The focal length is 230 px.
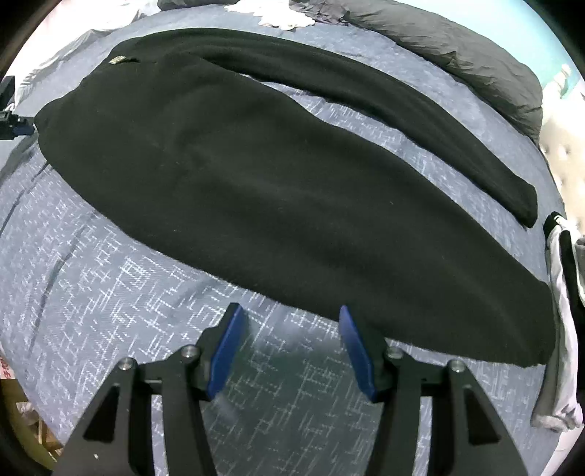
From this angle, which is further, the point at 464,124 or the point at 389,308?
the point at 464,124

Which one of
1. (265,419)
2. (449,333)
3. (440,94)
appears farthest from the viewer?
(440,94)

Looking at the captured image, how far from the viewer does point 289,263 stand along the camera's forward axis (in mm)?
140

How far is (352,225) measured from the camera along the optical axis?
0.506ft

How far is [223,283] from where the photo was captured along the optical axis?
13.3 centimetres

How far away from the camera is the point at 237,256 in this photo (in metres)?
0.138

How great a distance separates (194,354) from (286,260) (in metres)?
0.082

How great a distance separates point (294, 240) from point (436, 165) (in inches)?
8.29

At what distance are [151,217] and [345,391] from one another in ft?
0.571

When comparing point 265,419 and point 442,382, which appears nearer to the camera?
point 442,382

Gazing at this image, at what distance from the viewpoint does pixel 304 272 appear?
13.8 cm

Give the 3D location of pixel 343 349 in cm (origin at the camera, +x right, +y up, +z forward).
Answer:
(3.1, -5.9, 12.4)

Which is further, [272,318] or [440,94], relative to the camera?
[440,94]

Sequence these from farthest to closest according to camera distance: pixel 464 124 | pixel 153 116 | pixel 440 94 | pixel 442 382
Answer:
pixel 440 94
pixel 464 124
pixel 153 116
pixel 442 382

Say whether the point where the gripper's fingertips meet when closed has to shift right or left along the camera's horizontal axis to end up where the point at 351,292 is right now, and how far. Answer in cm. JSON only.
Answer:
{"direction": "right", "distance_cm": 3.7}

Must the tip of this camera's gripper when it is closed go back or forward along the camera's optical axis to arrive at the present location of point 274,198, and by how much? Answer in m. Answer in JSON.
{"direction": "forward", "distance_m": 0.025}

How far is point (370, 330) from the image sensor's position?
0.091 metres

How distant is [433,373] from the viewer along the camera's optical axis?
65 millimetres

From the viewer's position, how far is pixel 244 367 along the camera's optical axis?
0.373ft

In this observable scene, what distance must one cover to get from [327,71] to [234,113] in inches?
6.16

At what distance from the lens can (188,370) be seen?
2.59 inches

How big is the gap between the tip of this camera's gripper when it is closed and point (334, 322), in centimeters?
2.6

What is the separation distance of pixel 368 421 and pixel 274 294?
0.340 ft

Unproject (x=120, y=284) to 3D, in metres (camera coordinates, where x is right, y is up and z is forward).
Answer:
(-0.116, -0.022, 0.119)

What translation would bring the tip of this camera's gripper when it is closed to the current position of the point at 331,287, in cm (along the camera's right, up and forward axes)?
(2.3, 1.4, 0.8)

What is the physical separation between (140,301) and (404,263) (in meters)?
0.182

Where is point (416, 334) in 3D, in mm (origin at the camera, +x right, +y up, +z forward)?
(87, -58, 132)
